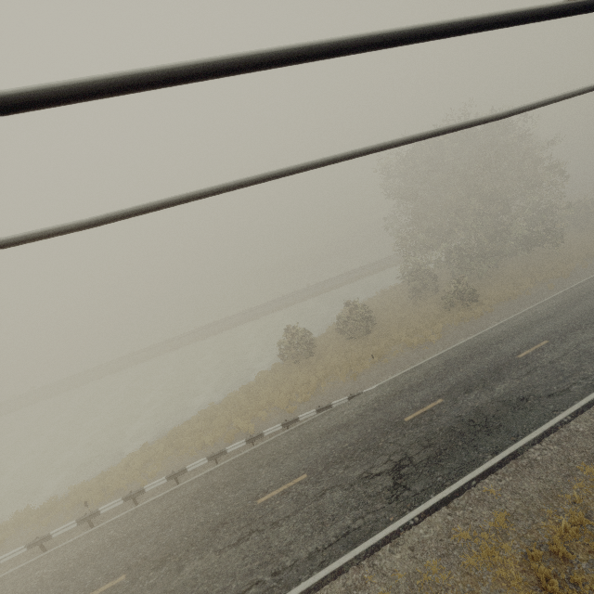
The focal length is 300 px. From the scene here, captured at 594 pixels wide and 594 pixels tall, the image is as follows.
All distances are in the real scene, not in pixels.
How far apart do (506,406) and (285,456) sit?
10.1m

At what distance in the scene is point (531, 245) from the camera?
2683 centimetres

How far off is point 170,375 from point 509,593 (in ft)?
105

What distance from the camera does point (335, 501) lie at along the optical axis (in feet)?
36.5

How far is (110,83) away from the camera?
1061mm

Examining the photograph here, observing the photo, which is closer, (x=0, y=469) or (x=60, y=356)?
(x=0, y=469)

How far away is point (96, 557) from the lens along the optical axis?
1208 centimetres

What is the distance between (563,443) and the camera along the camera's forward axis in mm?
10789

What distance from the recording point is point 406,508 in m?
10.1

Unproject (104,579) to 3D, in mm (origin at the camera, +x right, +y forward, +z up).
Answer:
(-7128, 10992, -10460)

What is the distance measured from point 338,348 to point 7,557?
20.5m

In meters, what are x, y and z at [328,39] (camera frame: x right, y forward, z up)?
(0.13, 1.26, 1.09)

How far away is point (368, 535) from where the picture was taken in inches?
382

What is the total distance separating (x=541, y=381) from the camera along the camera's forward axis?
44.8 ft

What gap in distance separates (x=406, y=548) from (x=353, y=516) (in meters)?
1.88

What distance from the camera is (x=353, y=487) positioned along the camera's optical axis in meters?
11.4

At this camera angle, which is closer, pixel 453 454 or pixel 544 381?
pixel 453 454

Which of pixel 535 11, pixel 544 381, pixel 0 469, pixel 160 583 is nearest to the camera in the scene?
pixel 535 11

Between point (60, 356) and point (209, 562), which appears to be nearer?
point (209, 562)

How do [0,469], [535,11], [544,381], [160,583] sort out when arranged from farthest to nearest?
1. [0,469]
2. [544,381]
3. [160,583]
4. [535,11]

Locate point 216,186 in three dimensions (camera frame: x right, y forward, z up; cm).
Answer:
(-66, 243, 91)

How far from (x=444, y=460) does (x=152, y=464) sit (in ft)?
50.9
